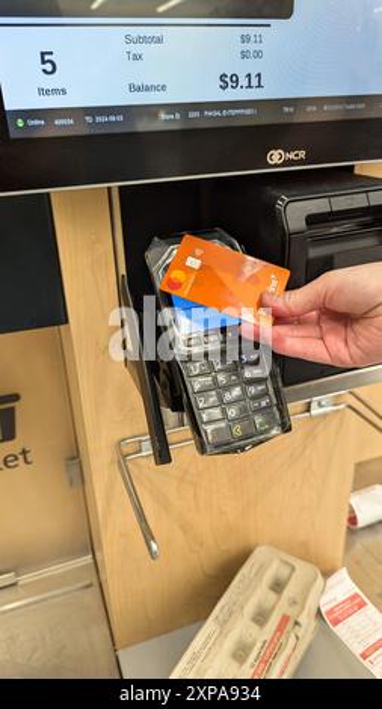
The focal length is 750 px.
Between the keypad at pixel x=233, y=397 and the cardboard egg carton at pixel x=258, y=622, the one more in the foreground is the keypad.
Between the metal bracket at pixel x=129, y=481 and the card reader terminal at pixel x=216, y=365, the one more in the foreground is the card reader terminal.
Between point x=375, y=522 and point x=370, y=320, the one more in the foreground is point x=370, y=320.
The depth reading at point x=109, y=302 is 60 centimeters.
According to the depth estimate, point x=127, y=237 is 58 centimeters from the camera.
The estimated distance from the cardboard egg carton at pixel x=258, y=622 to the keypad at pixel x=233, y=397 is 29 centimeters.
